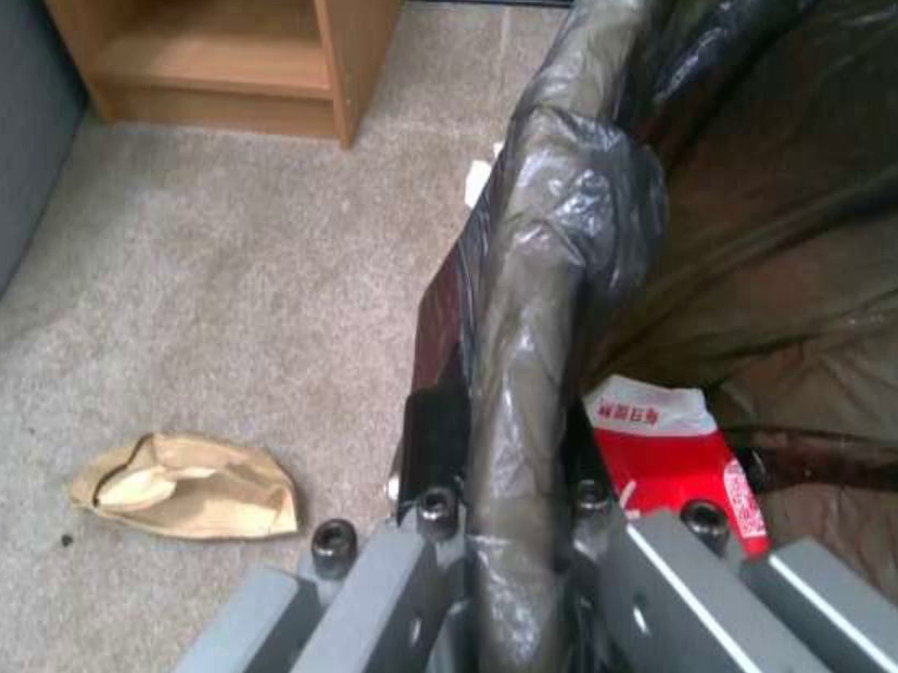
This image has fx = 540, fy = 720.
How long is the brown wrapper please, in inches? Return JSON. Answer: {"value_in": 8.8}
